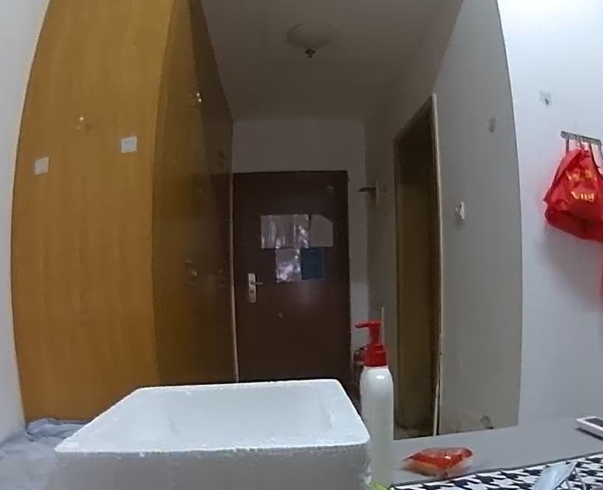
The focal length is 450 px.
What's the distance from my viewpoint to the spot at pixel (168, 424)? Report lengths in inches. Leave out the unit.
14
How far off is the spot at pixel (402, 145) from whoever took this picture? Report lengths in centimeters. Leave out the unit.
300
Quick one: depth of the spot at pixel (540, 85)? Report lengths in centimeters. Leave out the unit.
153
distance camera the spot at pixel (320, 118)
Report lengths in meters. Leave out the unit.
4.22
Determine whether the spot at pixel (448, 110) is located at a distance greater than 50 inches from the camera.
Yes
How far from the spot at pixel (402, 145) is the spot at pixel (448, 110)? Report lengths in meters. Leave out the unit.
0.85
